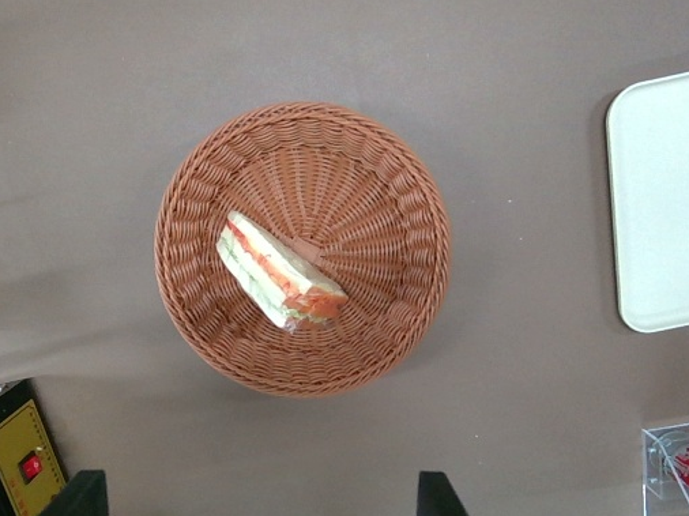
Along a one-metre shelf, which could you line up more of, end to end: the sandwich or the basket seen at column 413, row 194?
Answer:
the sandwich
A case fits the basket seen at column 413, row 194 snugly. Would there be room to spare if the sandwich were put in it instead?
Answer:
yes
